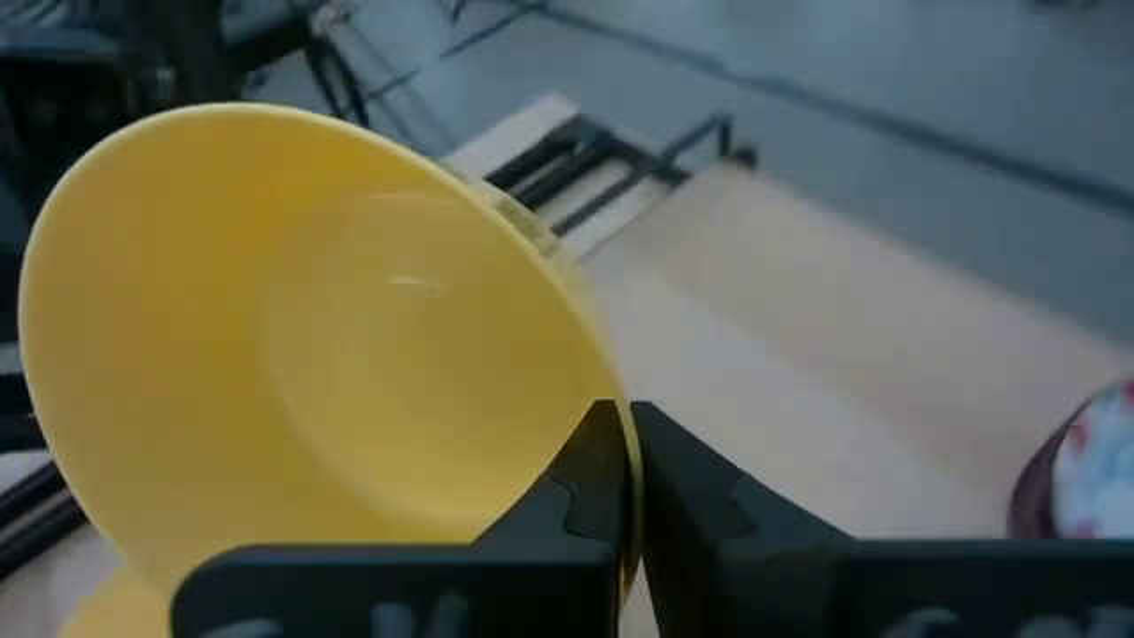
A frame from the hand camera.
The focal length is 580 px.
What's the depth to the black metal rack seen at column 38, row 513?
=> approximately 48.7 cm
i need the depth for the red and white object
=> approximately 16.6 cm
